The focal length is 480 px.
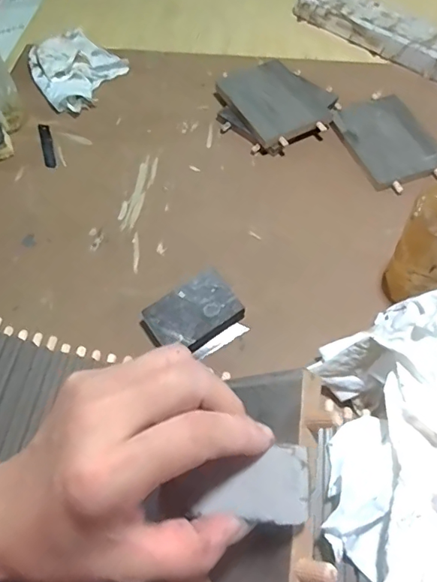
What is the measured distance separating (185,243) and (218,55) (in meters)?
0.38

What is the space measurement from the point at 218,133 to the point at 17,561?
0.63 metres

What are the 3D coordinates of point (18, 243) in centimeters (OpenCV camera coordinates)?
(-26.8, -6.4, 63.3)

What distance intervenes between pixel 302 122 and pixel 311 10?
0.29 m

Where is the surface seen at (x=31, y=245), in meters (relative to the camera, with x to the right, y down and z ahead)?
(-0.249, -0.061, 0.633)

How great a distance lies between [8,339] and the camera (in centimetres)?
44.5

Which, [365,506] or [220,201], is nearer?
[365,506]

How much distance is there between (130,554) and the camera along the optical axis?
205mm

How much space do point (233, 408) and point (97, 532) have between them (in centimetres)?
7.3

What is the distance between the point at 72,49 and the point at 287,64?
1.229 feet

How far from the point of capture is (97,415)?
202 mm

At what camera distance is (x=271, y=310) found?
0.58 m

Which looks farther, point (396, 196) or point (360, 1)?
point (360, 1)

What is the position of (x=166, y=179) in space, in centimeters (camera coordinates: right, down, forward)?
(-7.5, -16.0, 67.3)

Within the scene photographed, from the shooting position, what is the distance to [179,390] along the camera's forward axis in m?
0.21

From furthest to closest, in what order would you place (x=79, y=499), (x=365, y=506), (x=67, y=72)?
(x=67, y=72) > (x=365, y=506) > (x=79, y=499)

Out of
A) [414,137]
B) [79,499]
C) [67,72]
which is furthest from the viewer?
[67,72]

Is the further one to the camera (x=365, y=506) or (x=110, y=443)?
(x=365, y=506)

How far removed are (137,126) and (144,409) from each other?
61.5 cm

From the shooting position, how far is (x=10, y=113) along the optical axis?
722 millimetres

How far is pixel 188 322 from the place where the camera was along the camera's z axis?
544 millimetres

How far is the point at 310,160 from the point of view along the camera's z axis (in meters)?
0.68

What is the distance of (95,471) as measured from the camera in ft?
0.61
